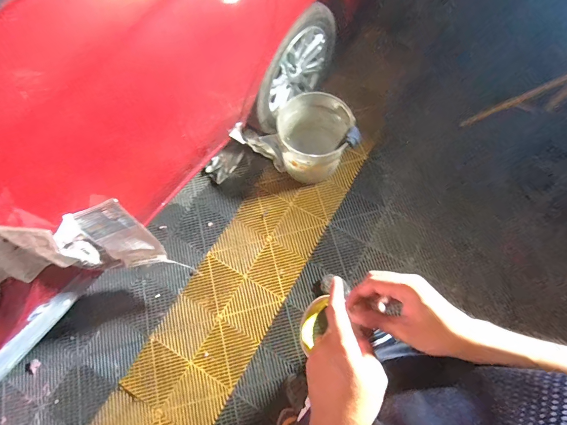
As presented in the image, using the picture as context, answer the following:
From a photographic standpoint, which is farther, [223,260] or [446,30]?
[223,260]

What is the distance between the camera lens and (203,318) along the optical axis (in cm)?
131.8

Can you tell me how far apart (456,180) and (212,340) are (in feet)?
3.84

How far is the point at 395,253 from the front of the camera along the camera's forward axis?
1.41 m

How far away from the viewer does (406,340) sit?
36.5cm

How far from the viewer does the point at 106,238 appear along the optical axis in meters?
0.90

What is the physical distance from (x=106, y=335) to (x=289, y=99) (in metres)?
1.22

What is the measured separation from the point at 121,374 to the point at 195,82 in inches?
42.41

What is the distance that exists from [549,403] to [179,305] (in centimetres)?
127.7

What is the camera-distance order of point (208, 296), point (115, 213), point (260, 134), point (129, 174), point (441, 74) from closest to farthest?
point (115, 213) < point (129, 174) < point (441, 74) < point (208, 296) < point (260, 134)

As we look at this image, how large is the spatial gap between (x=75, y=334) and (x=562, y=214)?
1.88m

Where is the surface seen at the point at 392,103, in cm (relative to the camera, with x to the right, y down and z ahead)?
(47.3, -47.2, 144.1)

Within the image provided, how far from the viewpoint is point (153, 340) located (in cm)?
127.7

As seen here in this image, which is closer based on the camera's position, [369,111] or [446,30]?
[446,30]

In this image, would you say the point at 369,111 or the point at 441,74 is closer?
the point at 441,74

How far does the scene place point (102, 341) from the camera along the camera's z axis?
1273mm

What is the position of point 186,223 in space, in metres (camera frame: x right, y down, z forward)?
(-0.428, 0.047, 1.444)

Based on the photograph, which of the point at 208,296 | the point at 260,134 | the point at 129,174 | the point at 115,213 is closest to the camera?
the point at 115,213

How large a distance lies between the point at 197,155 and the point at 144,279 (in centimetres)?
60.1

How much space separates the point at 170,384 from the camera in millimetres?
1227

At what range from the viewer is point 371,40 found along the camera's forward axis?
4.244 feet

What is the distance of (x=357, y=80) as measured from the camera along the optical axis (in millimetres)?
1473

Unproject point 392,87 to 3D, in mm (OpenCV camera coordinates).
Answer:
(454, -519, 1384)
